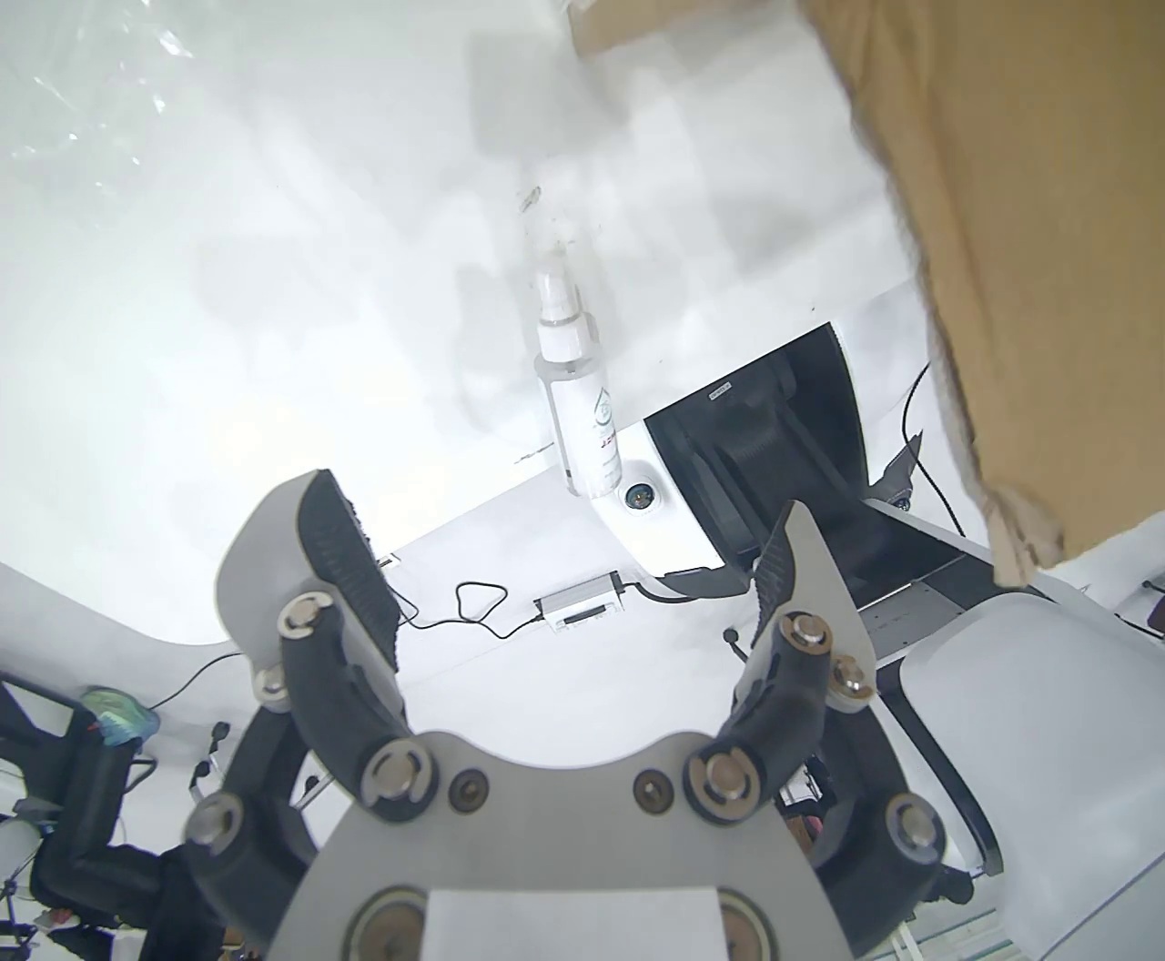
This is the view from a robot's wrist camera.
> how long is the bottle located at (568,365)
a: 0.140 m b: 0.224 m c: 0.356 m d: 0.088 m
a
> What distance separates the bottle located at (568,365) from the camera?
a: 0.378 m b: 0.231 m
b
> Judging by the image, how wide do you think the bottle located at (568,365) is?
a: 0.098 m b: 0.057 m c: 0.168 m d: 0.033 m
d
